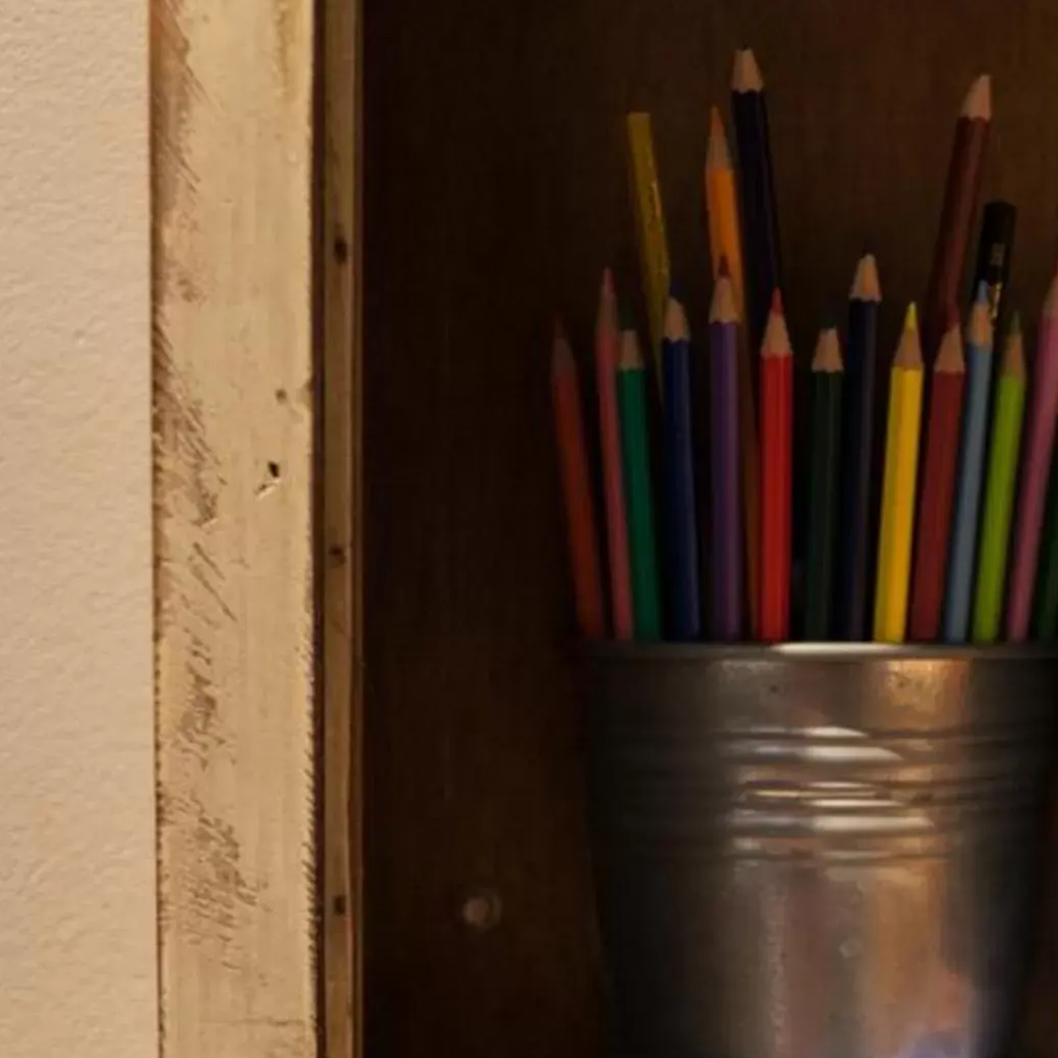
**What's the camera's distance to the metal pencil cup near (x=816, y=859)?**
Close to 1026 millimetres.

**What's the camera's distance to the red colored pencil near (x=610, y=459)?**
Close to 1024 millimetres.

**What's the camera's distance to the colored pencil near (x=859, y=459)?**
Close to 1022 millimetres.

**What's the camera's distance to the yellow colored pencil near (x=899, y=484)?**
Close to 1025 millimetres.

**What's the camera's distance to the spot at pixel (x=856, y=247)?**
Close to 1097 millimetres.

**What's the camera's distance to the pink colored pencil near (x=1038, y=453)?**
Close to 1040 millimetres.

